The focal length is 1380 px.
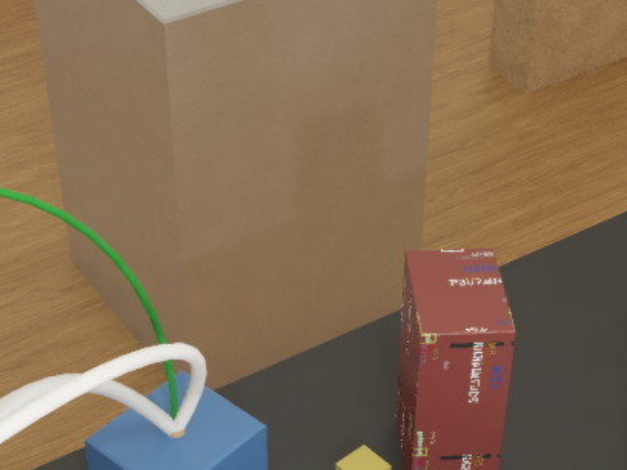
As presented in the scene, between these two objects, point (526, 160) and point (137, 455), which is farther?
point (526, 160)

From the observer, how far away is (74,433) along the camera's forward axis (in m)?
2.17

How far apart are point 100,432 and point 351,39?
44.82 inches

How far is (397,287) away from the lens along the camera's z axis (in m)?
2.33

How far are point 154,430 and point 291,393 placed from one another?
0.585 ft

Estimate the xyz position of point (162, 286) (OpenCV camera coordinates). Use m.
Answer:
(-0.235, 0.080, 2.132)

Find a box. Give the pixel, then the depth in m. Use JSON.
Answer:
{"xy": [452, 374], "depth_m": 0.918}

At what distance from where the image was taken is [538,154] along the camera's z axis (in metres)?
2.79

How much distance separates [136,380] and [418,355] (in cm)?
141.5

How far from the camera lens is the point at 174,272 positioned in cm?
206.3

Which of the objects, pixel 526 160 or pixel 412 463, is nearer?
pixel 412 463

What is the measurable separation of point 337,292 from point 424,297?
1328 mm

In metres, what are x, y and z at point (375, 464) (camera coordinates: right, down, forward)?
(0.045, 0.166, 0.990)

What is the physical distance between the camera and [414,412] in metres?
0.95

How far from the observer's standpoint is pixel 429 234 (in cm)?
258.1

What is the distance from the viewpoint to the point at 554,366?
111.3cm

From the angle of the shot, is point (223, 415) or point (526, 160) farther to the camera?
point (526, 160)

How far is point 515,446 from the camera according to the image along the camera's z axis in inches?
41.07
